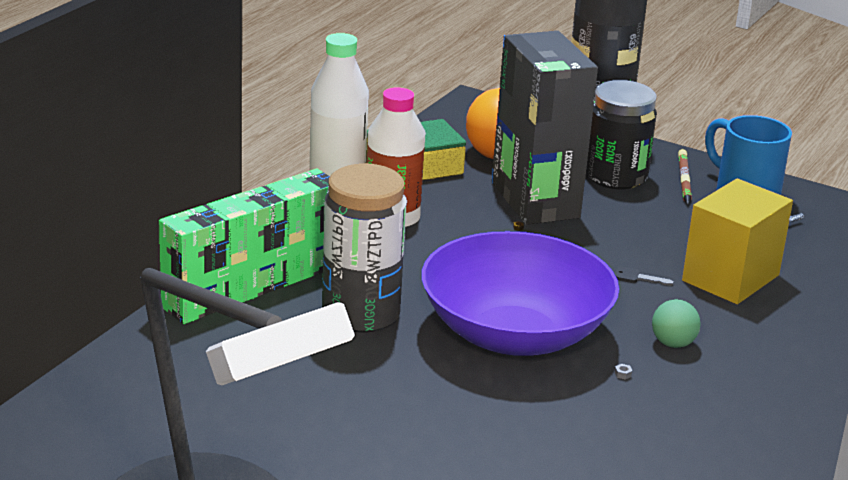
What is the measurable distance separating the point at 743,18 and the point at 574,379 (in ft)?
9.494

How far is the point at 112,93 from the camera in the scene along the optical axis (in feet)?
6.271

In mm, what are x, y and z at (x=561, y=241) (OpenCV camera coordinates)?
(127, 1, 1537)

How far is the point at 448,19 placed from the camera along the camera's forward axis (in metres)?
4.131

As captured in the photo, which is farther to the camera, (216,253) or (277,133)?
(277,133)

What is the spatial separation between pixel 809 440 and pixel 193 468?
0.506 meters

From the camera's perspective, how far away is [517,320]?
1505mm

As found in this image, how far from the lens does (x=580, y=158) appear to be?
5.433 ft

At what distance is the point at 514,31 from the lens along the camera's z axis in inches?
160.82

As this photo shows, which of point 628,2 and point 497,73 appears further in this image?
point 497,73

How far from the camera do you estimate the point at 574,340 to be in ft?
4.683

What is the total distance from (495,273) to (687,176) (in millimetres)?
326

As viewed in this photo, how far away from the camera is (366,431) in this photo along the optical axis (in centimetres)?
135.1

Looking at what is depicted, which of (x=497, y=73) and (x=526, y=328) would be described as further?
(x=497, y=73)

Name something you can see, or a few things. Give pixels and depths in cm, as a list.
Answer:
- bottle (338, 109): 161.6 cm
- key (635, 276): 158.7 cm

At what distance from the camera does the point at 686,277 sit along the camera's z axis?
1.587 m

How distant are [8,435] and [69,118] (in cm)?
61.2

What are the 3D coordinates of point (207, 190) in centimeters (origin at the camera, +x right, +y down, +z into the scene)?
(-28.0, -6.4, 215.2)
